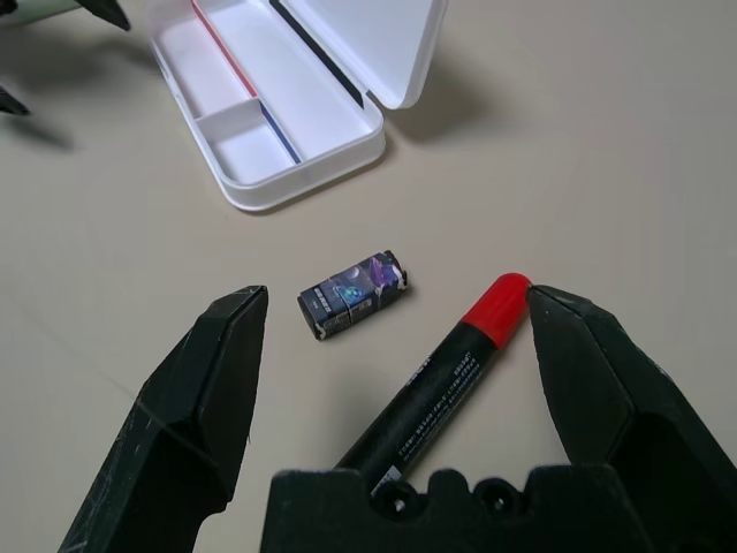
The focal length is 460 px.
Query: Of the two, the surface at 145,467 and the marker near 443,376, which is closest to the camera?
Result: the surface at 145,467
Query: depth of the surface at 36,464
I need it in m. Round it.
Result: roughly 0.15 m
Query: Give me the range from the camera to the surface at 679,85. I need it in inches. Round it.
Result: roughly 9 in
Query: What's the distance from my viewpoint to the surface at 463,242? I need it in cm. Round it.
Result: roughly 19 cm
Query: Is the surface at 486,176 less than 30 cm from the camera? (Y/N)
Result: Y
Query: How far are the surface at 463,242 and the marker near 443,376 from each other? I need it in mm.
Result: roughly 67 mm
